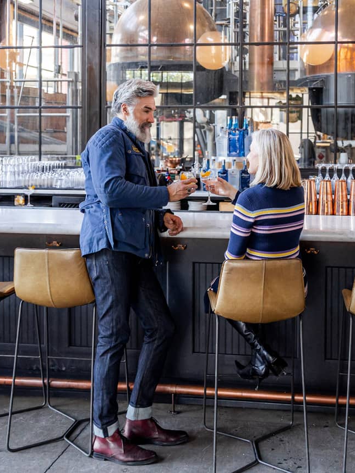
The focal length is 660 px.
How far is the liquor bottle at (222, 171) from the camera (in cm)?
469.9
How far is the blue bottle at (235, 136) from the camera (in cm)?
559.8
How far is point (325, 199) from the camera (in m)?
4.316
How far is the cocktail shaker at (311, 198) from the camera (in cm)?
434.0
